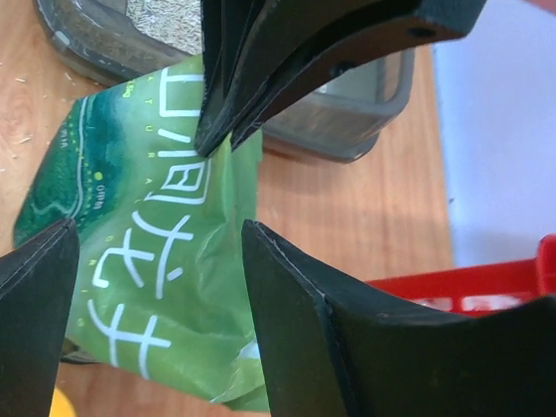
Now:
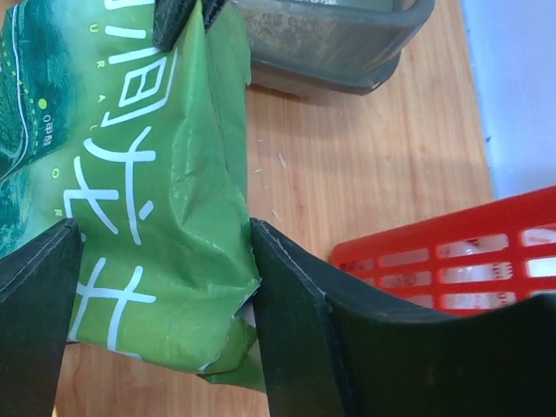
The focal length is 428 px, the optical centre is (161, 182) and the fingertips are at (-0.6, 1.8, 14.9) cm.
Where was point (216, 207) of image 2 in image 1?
[229, 278]
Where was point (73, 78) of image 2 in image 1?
[127, 161]
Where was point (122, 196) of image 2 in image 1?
[156, 259]
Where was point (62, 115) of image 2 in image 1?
[113, 187]
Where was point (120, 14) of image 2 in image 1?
[171, 121]
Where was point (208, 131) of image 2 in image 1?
[232, 225]
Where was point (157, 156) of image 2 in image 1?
[193, 237]
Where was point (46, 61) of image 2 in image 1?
[106, 144]
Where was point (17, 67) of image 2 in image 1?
[81, 145]
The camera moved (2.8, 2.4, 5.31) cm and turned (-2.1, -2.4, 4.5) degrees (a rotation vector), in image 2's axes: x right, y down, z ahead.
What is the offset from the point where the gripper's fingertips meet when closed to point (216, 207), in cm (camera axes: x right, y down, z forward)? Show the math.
Same point in image 1: (229, 278)
Lens distortion: small
With the camera's turn undone = (229, 278) rotated by (2.1, 2.4, -4.5) degrees = (254, 256)
Shift in y = 256 - 207 = 49 px
Pixels from centre = 256 - 182 = 74 px
Depth = (focal length · move down - pixels from centre · move ahead) / shift = (428 · 2.4 - 74 · 5.31) / 49 = (1027.2 - 392.94) / 49 = 634.26 / 49 = 12.9 cm
Right of the camera = (x - centre x) · depth / focal length = (216 - 161) · 12.9 / 428 = 1.7 cm
Down from the camera = (y - centre y) · depth / focal length = (207 - 182) · 12.9 / 428 = 0.8 cm
From the fingertips = (right, down, depth) - fingertips = (1.7, 0.8, 12.9) - (-0.6, 1.8, 14.9) = (2.3, -1.0, -2.0) cm
Would closing now pinch that exact spot? no
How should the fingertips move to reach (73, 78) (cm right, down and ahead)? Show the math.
Same point in image 1: (127, 161)
Lens distortion: small
With the camera's turn undone = (127, 161) rotated by (2.1, 2.4, -4.5) degrees = (143, 147)
Shift in x = 143 - 73 = 70 px
Pixels from centre = 143 - 161 = -18 px
Depth = (focal length · move right - pixels from centre · move ahead) / shift = (428 · 2.8 - (-18) · 5.31) / 70 = (1198.4 - (-95.58)) / 70 = 1293.98 / 70 = 18.5 cm
Right of the camera = (x - centre x) · depth / focal length = (73 - 161) · 18.5 / 428 = -3.8 cm
Down from the camera = (y - centre y) · depth / focal length = (78 - 182) · 18.5 / 428 = -4.5 cm
From the fingertips = (right, down, depth) - fingertips = (-3.8, -4.5, 18.5) - (-0.6, 1.8, 14.9) = (-3.2, -6.3, 3.6) cm
Would closing now pinch that exact spot? no
